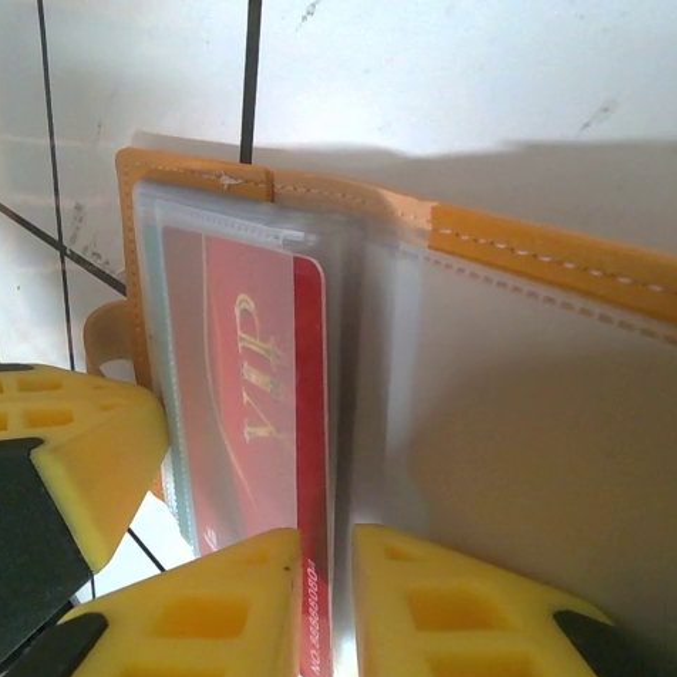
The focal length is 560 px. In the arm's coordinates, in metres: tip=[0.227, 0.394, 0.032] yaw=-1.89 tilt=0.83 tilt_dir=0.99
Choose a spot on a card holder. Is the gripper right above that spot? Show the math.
Card holder: at (561, 398)
Spot straight below the gripper: (388, 517)
Gap right in the picture ~ 0.029 m
Gap up in the picture ~ 0.031 m
Picture right, in the arm's axes = (cos(yaw), sin(yaw)) = (cos(-1.89), sin(-1.89)) = (-0.314, -0.949)
Picture up, in the arm's axes = (-sin(yaw), cos(yaw)) = (0.949, -0.314)
Move = gap right * picture right + gap up * picture up = 0.029 * (-0.314, -0.949) + 0.031 * (0.949, -0.314) = (0.020, -0.037) m
Target = tip + move = (0.227, 0.394) + (0.020, -0.037) = (0.247, 0.357) m
Distance to move = sqrt(0.020**2 + (-0.037)**2) = 0.042 m
Lined up (within 0.02 m)? 0.042 >= 0.02, so no
